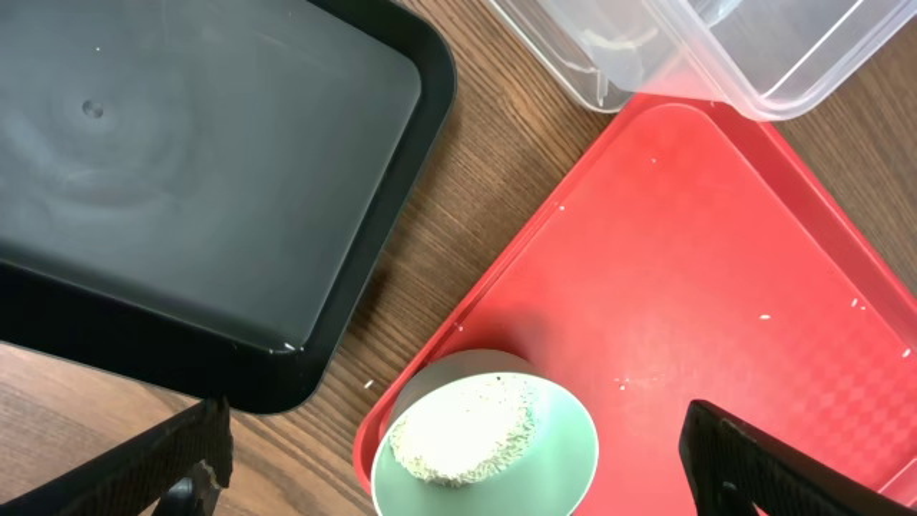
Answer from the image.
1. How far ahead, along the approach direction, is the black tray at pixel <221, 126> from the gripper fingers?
About 143 millimeters, forward only.
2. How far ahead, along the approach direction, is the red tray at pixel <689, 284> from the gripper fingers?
About 172 millimeters, forward only.
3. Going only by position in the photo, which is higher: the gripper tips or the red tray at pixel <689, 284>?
The red tray at pixel <689, 284> is higher in the photo.
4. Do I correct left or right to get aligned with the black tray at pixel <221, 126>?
Left, judging by the image.
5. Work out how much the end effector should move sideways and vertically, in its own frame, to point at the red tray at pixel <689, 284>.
It's 138 millimeters right and 63 millimeters down in the gripper's frame.
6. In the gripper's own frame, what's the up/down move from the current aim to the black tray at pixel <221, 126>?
34 millimeters up.
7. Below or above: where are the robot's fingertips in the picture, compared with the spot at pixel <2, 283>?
The robot's fingertips appear below the spot at pixel <2, 283> in the picture.
